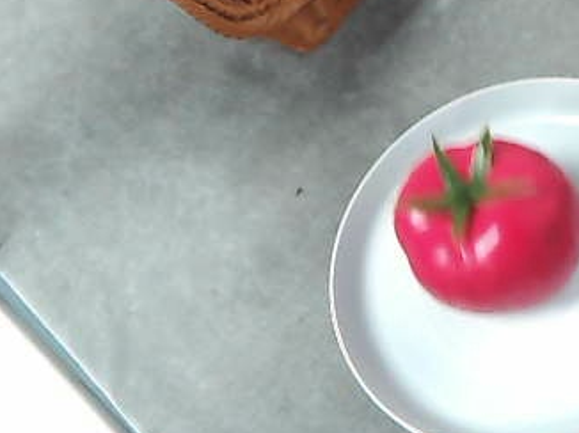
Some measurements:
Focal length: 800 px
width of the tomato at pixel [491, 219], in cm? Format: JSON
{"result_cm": 8}
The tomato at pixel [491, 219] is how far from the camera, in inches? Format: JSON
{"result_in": 13}
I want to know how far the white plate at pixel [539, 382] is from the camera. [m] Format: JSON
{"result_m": 0.35}
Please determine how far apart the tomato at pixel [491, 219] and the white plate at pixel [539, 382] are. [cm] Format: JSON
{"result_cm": 8}
